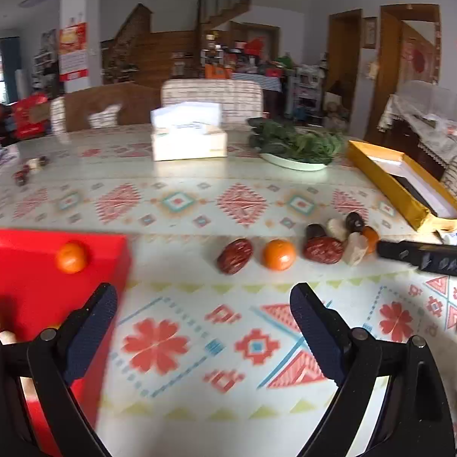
Question: Measure the tissue box at 187,144 for me, longest side. Report lengths in millimeters. Roughly is fine. Spell it out.
Answer: one hundred forty-one millimetres

Question: Hey, which is nearer the camera, the red tray at 10,268 or the tissue box at 187,144?
Answer: the red tray

